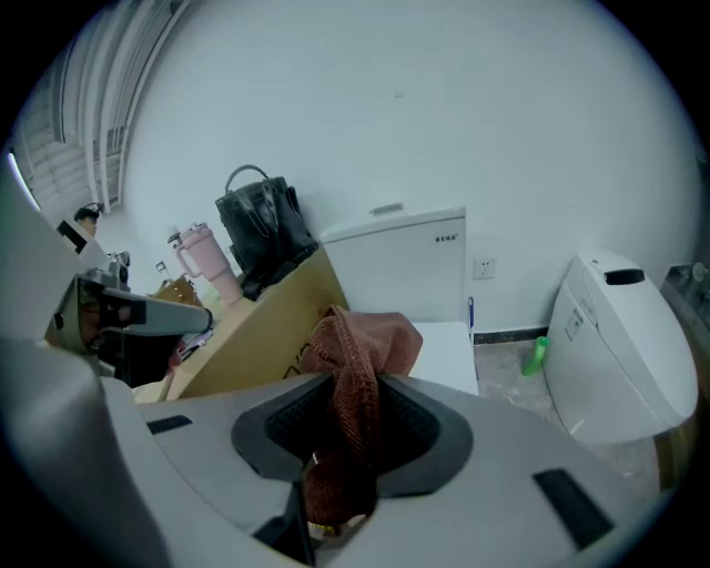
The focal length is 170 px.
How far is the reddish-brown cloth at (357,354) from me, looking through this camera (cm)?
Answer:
9.7 centimeters.
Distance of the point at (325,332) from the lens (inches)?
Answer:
4.6 inches.
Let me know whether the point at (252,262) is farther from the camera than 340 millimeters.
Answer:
Yes.
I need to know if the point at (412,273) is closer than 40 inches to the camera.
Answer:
Yes.
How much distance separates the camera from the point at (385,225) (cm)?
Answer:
35.5 centimeters.
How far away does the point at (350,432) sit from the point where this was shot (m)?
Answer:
0.073 meters.
